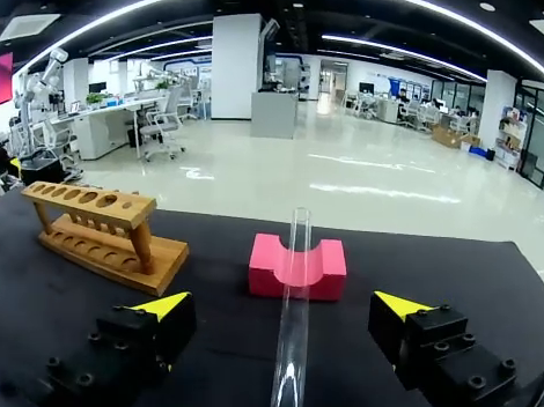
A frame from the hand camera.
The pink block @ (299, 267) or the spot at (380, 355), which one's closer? spot at (380, 355)
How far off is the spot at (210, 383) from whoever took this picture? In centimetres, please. 13.0
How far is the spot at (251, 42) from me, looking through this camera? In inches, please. 159.6
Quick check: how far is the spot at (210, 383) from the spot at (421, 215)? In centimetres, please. 227.9
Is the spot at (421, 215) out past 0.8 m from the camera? yes
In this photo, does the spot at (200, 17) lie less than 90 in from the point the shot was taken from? no
